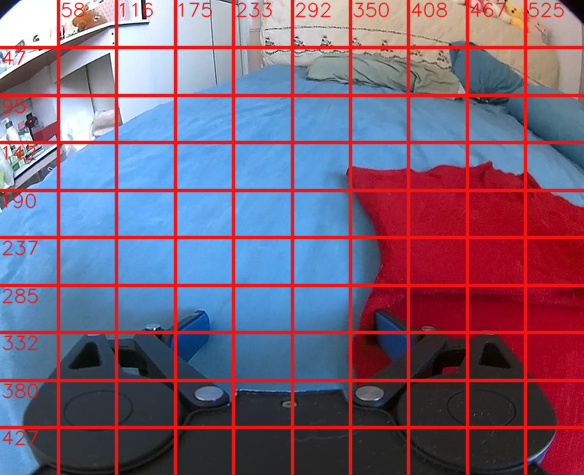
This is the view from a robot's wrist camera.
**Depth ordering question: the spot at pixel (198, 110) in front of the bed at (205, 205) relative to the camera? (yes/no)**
no

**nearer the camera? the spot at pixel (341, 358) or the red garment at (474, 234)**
the spot at pixel (341, 358)

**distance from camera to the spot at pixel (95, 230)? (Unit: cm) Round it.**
about 20cm

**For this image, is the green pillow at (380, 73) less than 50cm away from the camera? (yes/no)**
no

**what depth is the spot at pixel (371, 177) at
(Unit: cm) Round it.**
about 24cm

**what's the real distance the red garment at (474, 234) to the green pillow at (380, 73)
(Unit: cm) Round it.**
about 97cm

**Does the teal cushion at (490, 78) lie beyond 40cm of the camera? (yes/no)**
yes

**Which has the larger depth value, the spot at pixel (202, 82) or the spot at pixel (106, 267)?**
the spot at pixel (202, 82)

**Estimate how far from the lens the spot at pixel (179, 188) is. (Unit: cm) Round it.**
about 25cm

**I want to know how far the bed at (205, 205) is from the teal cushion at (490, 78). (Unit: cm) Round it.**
about 144cm

